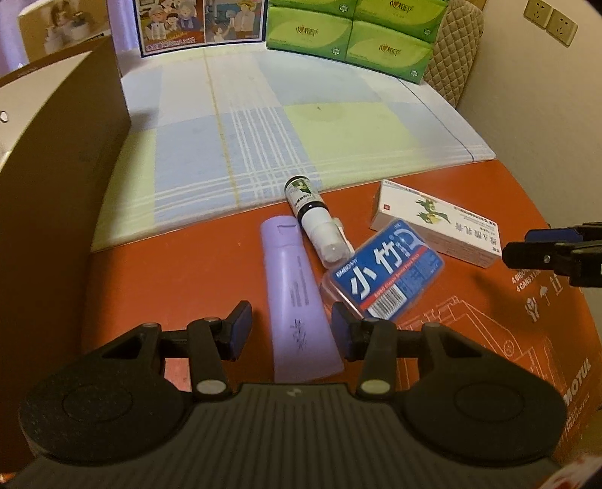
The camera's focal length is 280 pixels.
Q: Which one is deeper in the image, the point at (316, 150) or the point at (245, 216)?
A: point at (316, 150)
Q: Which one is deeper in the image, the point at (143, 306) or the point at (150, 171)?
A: point at (150, 171)
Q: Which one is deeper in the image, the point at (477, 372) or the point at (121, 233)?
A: point at (121, 233)
